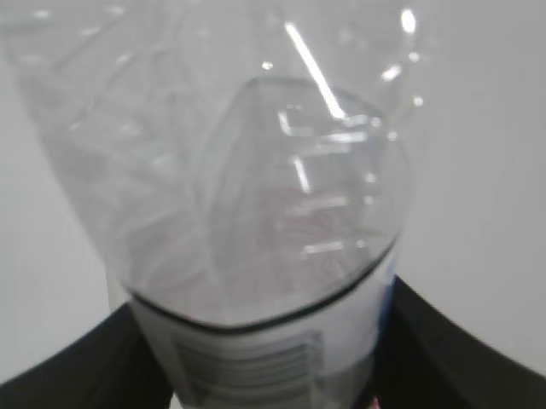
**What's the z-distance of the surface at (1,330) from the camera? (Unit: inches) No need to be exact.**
12in

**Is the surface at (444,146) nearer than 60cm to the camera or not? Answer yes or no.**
yes

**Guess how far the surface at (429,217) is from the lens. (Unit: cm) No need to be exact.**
31cm

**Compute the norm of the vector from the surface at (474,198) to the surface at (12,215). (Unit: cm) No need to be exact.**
35cm

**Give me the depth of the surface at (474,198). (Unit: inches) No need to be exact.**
12in

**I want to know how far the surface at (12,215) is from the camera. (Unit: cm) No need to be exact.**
32cm

